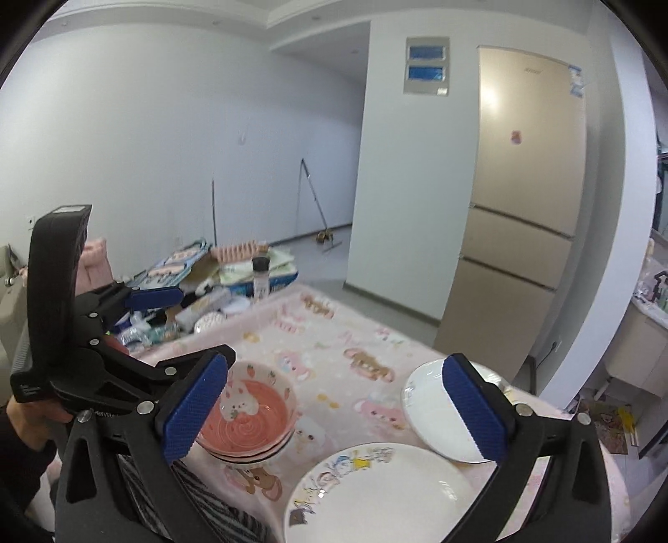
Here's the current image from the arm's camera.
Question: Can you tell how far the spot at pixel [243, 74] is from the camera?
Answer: 1849mm

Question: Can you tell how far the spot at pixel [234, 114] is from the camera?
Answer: 2011mm

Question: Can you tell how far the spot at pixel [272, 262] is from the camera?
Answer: 665mm

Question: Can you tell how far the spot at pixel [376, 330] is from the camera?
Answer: 523mm

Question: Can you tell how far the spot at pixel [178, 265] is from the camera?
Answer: 532mm

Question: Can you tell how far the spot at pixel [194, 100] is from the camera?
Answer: 1636mm

